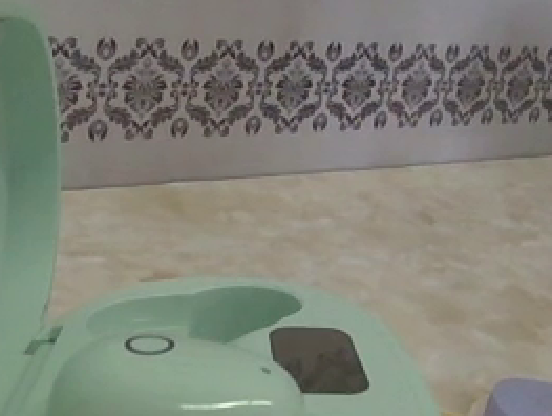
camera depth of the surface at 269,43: 581 millimeters.
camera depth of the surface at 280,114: 613 millimeters.
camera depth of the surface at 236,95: 584 millimeters.
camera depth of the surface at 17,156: 95 millimeters.
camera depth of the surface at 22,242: 97 millimeters.
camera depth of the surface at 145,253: 491 millimeters.
